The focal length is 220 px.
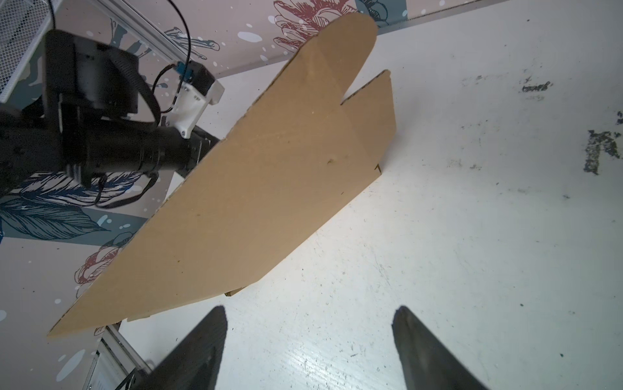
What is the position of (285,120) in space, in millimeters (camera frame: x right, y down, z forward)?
(-18, -50, 164)

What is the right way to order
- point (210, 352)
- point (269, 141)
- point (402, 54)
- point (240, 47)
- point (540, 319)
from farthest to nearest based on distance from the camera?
1. point (240, 47)
2. point (402, 54)
3. point (540, 319)
4. point (269, 141)
5. point (210, 352)

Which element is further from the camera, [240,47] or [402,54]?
[240,47]

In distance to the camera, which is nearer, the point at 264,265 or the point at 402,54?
the point at 264,265

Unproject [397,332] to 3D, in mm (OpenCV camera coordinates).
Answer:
(37, 55, 93)

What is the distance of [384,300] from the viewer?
0.290 metres

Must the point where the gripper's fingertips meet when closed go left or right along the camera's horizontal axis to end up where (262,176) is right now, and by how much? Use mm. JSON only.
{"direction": "left", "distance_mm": 42}

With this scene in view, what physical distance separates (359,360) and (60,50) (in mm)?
441

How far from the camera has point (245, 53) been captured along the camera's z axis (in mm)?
607

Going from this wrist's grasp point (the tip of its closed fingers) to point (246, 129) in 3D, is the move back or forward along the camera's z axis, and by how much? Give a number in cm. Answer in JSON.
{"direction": "forward", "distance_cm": 5.4}

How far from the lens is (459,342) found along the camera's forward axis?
243mm

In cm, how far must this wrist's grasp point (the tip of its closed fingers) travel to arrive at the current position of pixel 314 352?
27.4

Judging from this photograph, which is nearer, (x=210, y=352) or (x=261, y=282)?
(x=210, y=352)

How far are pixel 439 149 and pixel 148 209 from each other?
2.515 feet

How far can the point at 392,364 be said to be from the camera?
26.7 centimetres

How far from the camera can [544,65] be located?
0.896ft

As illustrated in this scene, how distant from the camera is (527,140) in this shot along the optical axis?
26.2cm

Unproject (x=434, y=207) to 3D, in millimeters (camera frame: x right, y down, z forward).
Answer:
(166, 19, 291)

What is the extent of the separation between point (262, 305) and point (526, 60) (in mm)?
507

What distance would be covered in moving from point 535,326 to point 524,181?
0.143 m

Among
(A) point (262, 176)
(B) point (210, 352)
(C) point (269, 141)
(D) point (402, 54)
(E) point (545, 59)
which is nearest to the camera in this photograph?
(B) point (210, 352)

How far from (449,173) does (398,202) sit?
0.074m

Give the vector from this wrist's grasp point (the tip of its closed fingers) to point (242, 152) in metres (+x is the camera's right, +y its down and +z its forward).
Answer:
(-0.050, -0.079, 0.067)

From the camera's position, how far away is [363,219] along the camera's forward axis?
0.333m

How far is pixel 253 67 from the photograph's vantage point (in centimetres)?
61.7

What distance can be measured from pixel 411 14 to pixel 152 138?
1.566 ft

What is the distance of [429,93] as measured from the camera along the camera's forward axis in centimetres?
33.6
